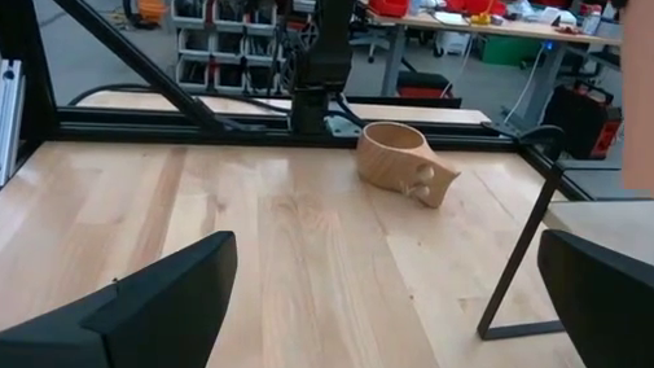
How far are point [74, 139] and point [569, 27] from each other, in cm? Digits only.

282

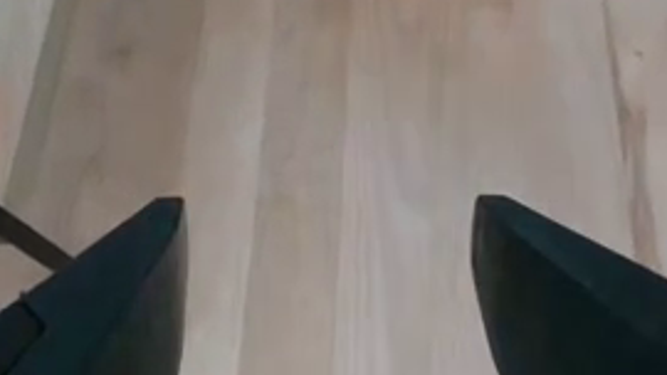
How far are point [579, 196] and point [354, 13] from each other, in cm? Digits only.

17

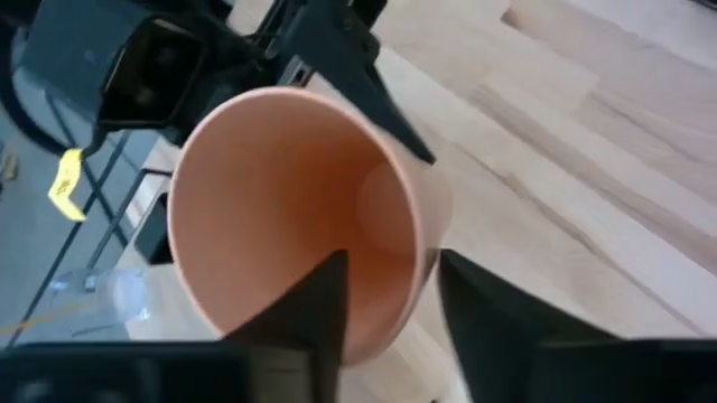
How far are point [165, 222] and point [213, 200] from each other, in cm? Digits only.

7

